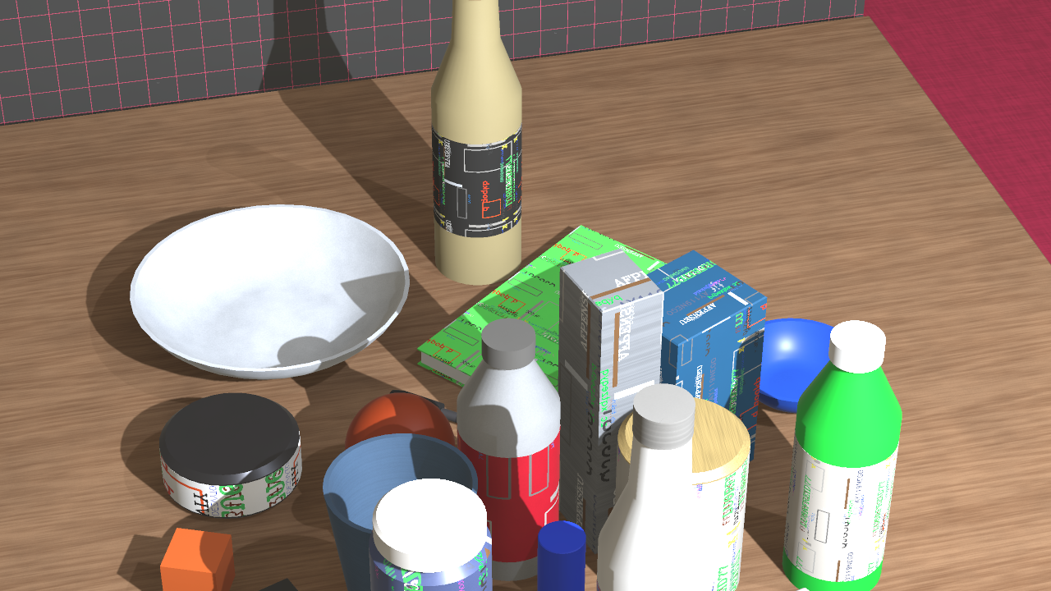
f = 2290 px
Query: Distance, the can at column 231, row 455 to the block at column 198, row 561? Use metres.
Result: 0.09
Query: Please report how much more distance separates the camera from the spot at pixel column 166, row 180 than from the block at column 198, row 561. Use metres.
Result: 0.37
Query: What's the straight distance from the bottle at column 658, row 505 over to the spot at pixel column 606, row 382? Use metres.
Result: 0.16
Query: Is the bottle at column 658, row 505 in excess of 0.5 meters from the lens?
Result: Yes.
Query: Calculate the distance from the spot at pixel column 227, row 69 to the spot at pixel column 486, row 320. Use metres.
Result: 0.39
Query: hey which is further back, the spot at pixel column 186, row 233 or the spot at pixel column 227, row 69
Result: spot at pixel column 227, row 69
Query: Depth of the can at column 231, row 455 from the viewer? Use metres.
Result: 1.37
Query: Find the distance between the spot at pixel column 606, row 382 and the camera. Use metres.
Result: 1.28
